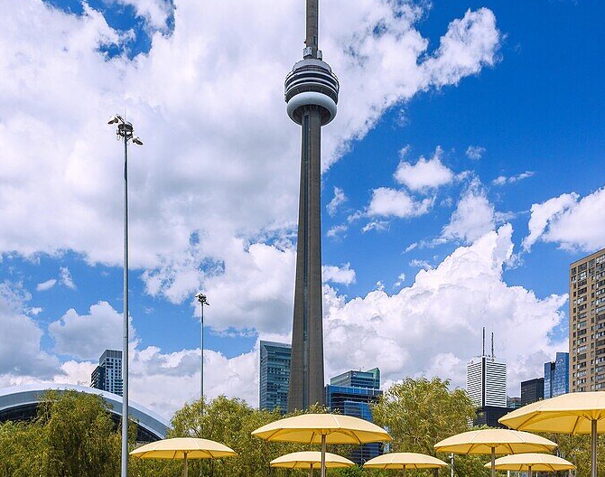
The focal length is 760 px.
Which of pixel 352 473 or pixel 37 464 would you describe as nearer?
pixel 37 464

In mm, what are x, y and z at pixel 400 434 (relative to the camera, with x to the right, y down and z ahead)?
(5452, 10891, 42092)

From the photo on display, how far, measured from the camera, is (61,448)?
1337 inches

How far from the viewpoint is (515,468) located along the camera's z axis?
24580 mm

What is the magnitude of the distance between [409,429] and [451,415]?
240 cm

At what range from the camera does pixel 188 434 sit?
4336 cm

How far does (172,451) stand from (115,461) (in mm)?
20034

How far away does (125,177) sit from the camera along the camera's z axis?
35841mm

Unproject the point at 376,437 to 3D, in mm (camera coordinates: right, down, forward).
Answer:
(1552, 4177, 15948)

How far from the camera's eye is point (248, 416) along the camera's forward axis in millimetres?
43350

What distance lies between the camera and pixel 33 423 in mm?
36704

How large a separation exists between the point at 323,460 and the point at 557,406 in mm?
4341

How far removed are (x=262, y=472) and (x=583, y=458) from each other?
68.9ft

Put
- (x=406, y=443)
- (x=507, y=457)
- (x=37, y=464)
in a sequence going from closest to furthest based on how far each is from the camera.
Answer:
(x=507, y=457), (x=37, y=464), (x=406, y=443)

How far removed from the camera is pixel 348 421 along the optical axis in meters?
14.8

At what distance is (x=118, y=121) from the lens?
35362 mm

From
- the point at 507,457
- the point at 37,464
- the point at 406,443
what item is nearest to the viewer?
the point at 507,457

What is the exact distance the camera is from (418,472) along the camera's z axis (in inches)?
1619

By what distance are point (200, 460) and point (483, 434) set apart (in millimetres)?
27956

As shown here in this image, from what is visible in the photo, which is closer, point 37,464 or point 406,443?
point 37,464

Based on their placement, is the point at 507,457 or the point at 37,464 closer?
the point at 507,457

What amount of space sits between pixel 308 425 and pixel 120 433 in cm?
2755

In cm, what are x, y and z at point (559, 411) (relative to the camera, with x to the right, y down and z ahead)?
(388, 262, 1137)
